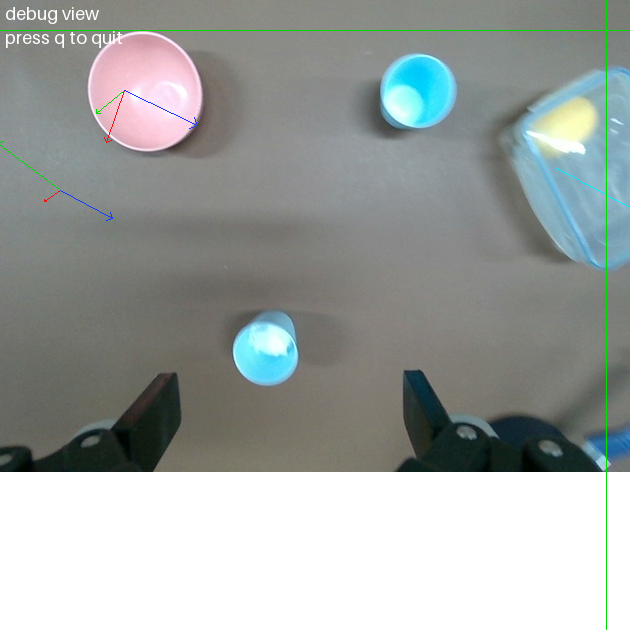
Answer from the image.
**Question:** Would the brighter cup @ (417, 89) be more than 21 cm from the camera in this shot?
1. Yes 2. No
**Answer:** 1

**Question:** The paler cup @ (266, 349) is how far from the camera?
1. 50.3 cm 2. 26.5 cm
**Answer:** 1

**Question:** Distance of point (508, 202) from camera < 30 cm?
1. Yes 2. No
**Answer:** 2

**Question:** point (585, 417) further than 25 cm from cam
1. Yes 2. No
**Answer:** 1

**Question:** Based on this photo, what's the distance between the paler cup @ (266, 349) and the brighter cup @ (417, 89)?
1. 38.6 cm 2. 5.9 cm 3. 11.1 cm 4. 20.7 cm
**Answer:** 1

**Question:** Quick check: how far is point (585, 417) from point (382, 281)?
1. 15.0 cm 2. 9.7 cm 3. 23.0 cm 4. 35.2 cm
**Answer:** 4

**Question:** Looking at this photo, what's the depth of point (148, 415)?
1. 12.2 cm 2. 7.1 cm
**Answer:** 1

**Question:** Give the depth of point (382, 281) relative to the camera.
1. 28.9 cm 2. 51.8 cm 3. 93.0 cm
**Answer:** 2

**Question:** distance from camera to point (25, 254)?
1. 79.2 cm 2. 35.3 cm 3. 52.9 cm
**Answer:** 3

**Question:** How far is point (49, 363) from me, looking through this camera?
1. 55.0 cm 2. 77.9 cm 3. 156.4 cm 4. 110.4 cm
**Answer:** 1

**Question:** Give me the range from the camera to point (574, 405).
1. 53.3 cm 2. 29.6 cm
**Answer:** 1

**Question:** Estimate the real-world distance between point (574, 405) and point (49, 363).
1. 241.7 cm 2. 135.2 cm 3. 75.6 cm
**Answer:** 3

